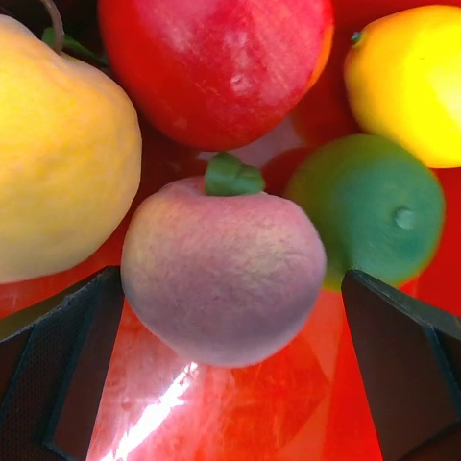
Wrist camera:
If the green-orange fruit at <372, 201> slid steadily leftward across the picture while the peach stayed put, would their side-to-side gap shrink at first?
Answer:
yes
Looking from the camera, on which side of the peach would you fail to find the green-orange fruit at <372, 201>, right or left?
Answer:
left
